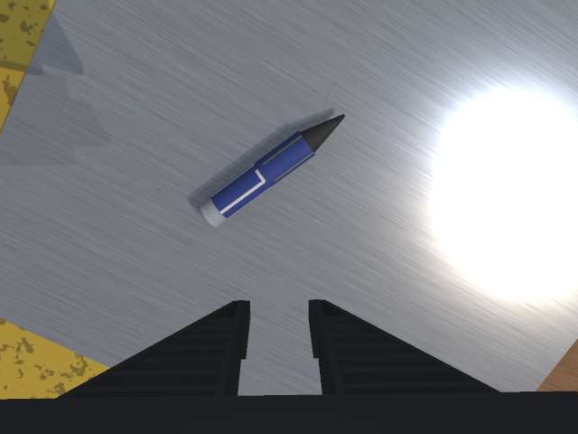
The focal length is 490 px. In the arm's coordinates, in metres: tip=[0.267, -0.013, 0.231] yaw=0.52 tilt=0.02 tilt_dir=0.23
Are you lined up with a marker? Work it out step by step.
Marker: at (265, 172)
Where the gripper would land: (273, 184)
Error right in the picture ≈ -0.004 m
Error up in the picture ≈ 0.008 m
Picture right, in the arm's axes = (cos(yaw), sin(yaw)) = (cos(0.52), sin(0.52)) = (0.868, 0.497)
Picture up, in the arm's axes = (-sin(yaw), cos(yaw)) = (-0.497, 0.868)
Move = error right × picture right + error up × picture up = -0.004 × (0.868, 0.497) + 0.008 × (-0.497, 0.868) = (-0.007, 0.005) m
Target = tip + move = (0.267, -0.013) + (-0.007, 0.005) = (0.260, -0.008) m
Distance to move = √((-0.007)² + 0.005²) = 0.009 m
Lined up (within 0.02 m)? 0.009 < 0.02, so yes
